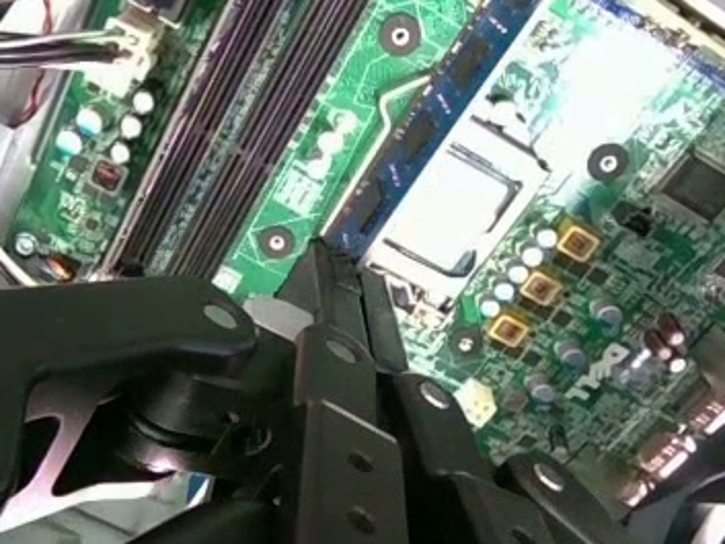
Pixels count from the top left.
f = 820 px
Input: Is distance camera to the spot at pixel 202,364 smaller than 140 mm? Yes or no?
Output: yes
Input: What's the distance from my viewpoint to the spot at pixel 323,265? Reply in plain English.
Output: 164 mm, roughly.
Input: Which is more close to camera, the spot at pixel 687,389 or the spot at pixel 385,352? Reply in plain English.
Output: The spot at pixel 385,352 sits closer.
